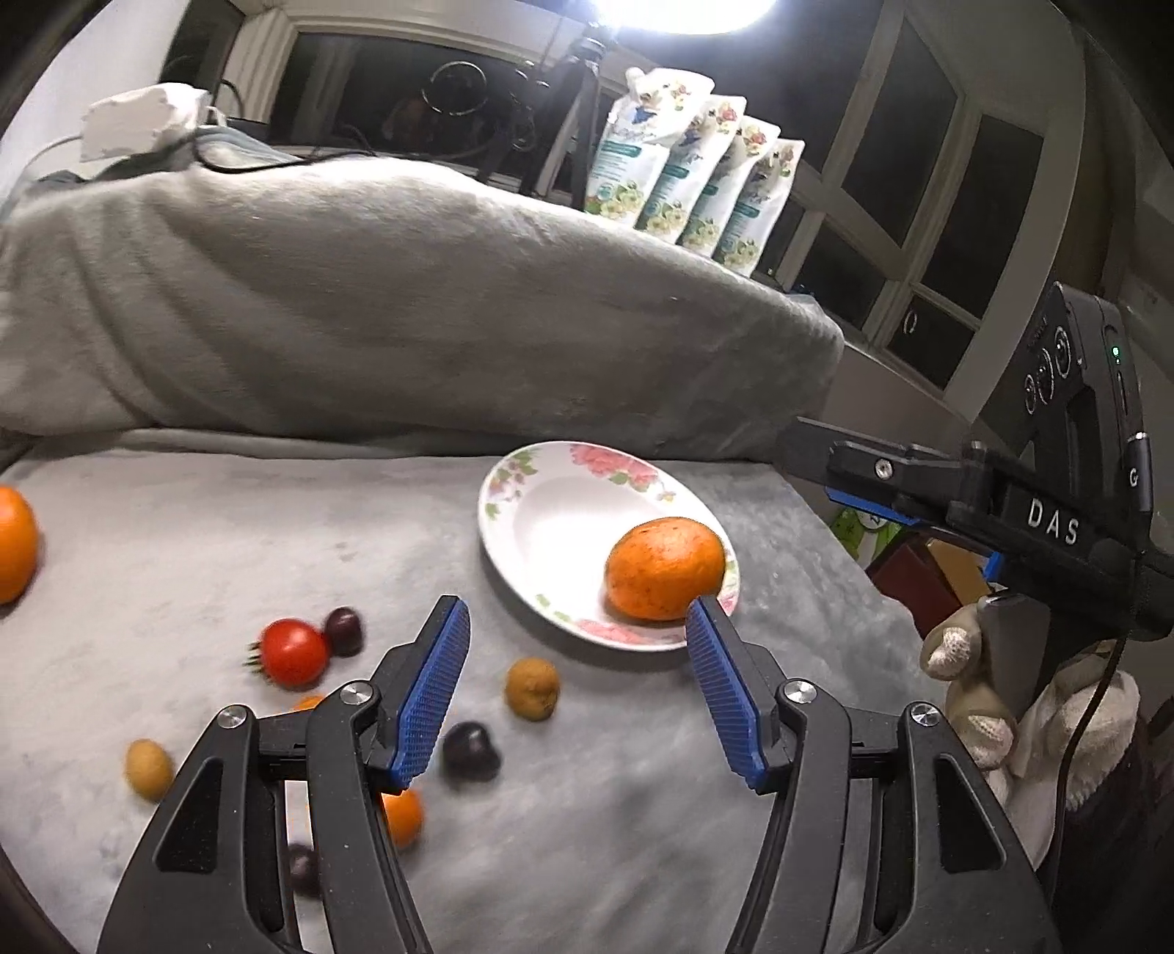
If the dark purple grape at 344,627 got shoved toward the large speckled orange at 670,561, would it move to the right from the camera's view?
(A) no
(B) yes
B
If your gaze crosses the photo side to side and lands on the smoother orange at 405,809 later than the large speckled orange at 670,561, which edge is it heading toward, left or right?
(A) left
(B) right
A
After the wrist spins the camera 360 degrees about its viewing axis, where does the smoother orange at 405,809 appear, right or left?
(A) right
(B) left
B
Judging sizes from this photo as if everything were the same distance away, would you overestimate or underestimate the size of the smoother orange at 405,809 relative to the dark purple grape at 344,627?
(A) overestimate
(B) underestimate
A
